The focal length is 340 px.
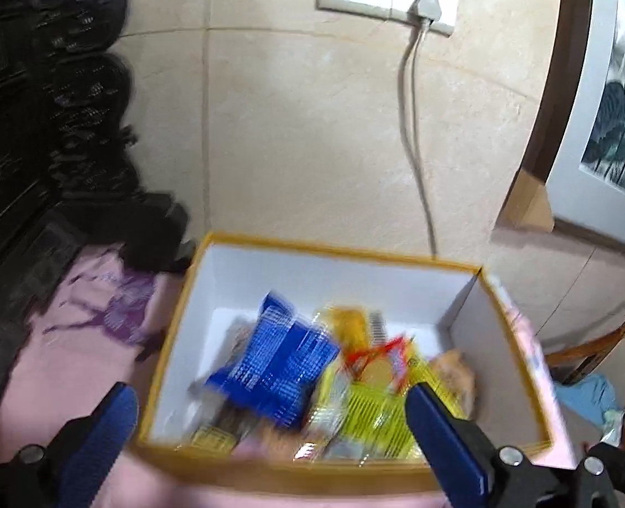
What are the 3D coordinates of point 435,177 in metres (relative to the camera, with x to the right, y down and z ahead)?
(0.183, -0.115, 0.474)

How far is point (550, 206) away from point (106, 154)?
644 millimetres

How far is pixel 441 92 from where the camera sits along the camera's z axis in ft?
1.297

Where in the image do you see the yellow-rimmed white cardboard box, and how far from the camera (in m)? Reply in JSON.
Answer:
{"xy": [326, 476], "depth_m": 0.188}

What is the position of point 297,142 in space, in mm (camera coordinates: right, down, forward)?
(-17, -149, 437)

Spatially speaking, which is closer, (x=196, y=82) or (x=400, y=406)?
(x=400, y=406)

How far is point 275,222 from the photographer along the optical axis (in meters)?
0.512

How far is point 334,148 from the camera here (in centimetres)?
44.5

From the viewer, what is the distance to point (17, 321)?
256mm

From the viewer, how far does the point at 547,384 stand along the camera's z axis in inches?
15.37

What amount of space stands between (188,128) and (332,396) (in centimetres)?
37.0

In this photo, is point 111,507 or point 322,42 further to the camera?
point 322,42

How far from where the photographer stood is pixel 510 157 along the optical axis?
45.2 centimetres

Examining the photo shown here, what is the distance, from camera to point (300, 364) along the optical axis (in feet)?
0.940

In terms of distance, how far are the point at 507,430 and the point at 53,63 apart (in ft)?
2.034

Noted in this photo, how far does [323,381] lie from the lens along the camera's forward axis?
26.2cm

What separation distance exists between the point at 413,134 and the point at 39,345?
562 millimetres

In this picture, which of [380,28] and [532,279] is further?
[532,279]
